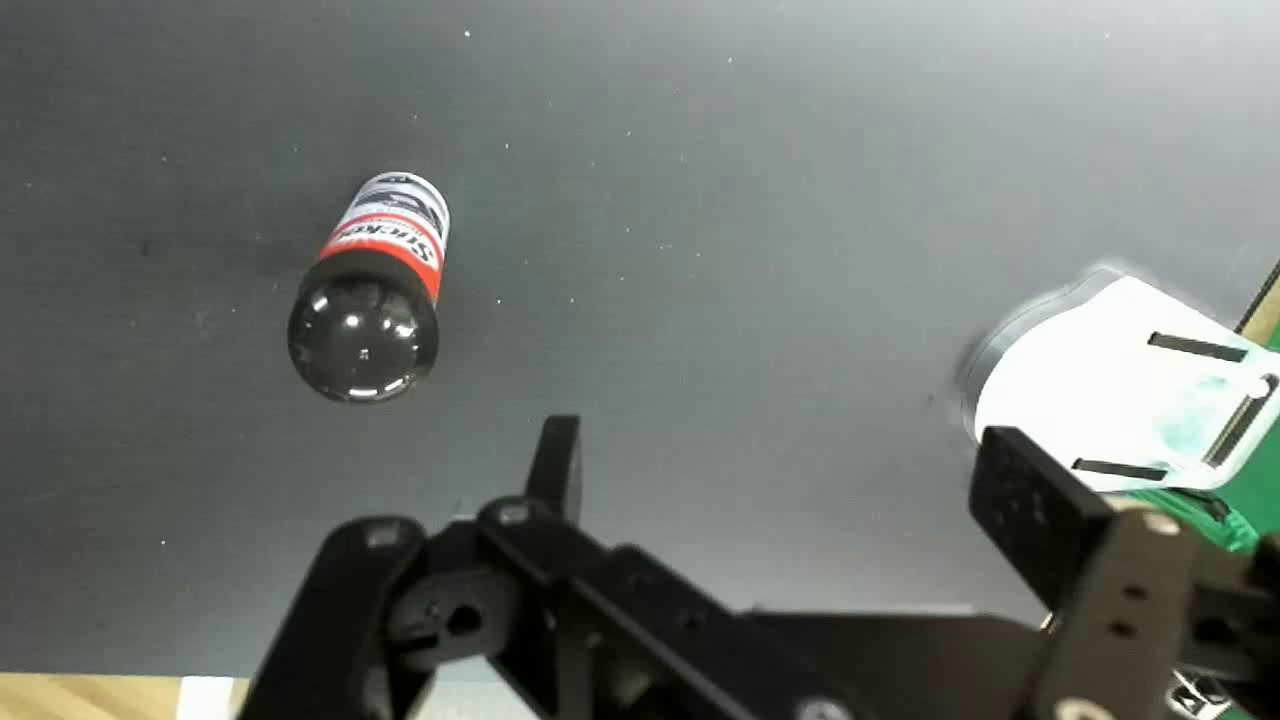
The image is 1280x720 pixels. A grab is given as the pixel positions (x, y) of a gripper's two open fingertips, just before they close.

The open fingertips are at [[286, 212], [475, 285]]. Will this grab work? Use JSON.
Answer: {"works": false, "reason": "slips"}

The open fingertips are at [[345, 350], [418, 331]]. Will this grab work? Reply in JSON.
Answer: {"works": false, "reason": "too_narrow"}

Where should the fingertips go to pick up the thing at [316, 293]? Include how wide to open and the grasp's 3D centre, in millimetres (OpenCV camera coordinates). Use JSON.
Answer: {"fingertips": [[269, 286], [465, 348]], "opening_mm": 74, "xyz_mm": [-105, -17, 283]}

